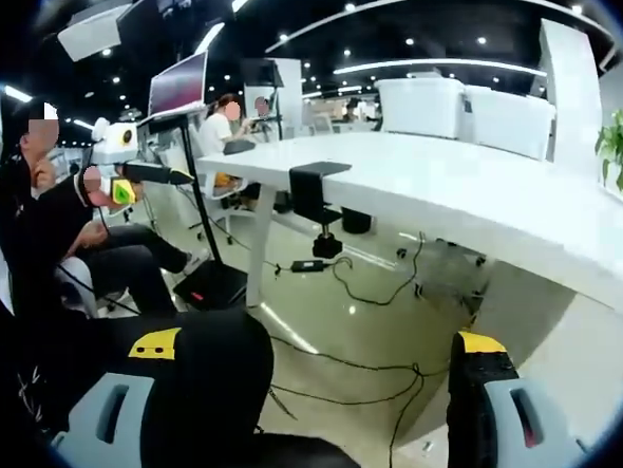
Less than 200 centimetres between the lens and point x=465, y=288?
Yes

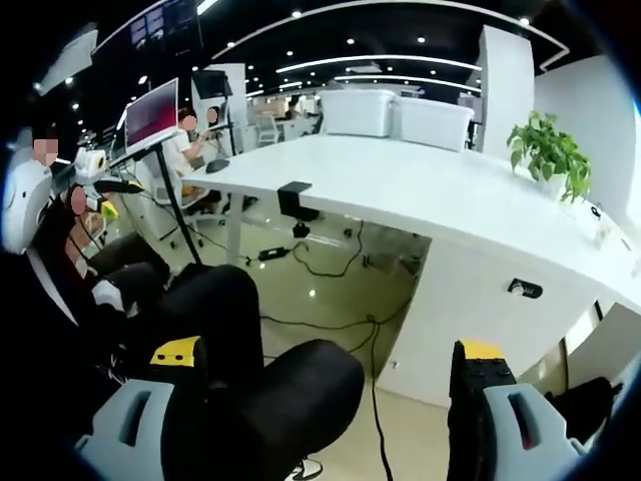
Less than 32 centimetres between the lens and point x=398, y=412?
No

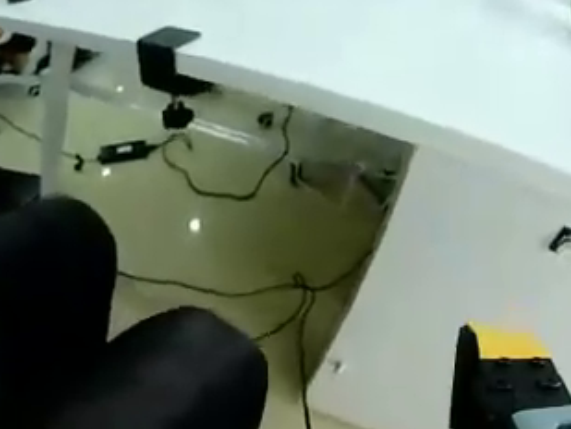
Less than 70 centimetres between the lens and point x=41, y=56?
No

